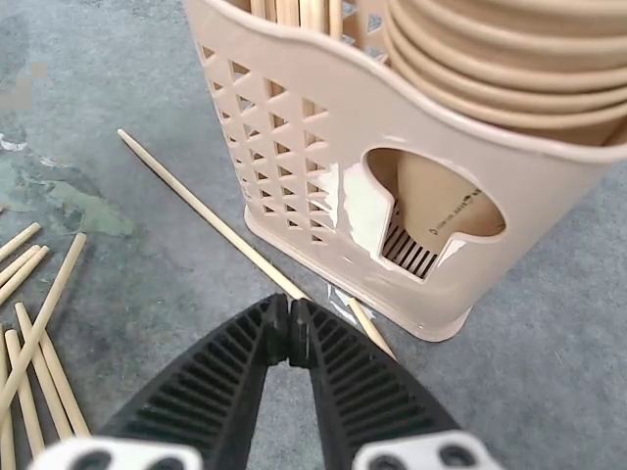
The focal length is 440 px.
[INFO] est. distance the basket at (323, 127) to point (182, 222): 159 millimeters
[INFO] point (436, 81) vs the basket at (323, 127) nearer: Point (436, 81)
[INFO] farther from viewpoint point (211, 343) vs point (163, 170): Point (163, 170)
